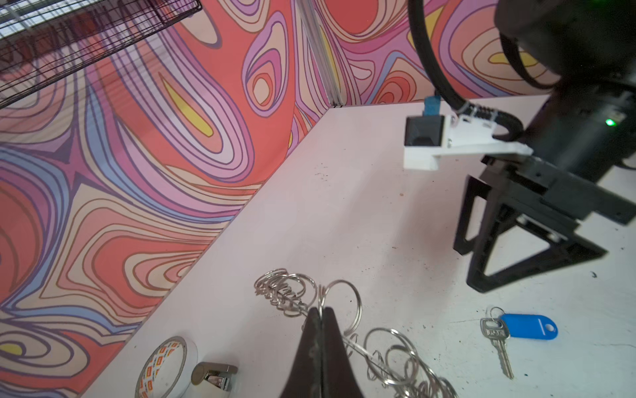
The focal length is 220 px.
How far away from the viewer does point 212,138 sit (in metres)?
0.56

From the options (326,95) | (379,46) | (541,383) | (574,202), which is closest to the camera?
(574,202)

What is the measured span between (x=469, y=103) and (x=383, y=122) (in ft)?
1.50

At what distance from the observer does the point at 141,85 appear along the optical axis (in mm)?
442

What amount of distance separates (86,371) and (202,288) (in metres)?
0.26

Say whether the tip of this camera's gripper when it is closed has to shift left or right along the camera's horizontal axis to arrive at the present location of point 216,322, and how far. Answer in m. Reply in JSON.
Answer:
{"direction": "left", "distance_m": 0.187}

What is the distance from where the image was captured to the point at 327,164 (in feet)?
1.95

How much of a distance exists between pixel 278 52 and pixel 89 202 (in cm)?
56.4

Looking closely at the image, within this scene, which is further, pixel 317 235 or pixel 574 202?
pixel 317 235

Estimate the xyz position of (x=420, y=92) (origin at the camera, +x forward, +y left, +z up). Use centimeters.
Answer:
(67.3, -30.4, 29.0)

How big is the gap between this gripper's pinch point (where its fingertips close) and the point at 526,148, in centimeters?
18.6

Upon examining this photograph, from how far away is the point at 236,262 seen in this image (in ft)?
1.59

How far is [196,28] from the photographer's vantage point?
0.50 metres

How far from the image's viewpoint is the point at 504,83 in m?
0.55

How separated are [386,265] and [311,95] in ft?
2.04

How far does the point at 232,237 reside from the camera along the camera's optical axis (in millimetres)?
547

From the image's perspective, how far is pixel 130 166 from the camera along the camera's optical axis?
0.45 meters

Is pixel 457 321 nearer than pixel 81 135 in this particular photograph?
Yes

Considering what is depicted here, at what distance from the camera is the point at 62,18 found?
0.34m

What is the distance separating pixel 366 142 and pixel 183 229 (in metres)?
0.50

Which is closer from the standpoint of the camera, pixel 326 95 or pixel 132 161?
pixel 132 161

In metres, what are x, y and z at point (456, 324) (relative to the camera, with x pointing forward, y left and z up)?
(0.273, -0.167, -0.148)

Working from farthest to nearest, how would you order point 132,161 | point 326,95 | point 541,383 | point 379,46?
point 326,95
point 379,46
point 132,161
point 541,383

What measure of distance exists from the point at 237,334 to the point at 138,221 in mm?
315

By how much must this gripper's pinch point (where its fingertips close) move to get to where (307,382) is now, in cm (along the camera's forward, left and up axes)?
(-3.4, 0.3, 0.4)

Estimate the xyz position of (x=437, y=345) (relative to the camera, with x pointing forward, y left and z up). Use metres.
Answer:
(0.268, -0.140, -0.168)

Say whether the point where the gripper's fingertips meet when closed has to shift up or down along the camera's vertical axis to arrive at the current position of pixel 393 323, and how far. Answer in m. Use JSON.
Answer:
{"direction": "down", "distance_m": 0.110}
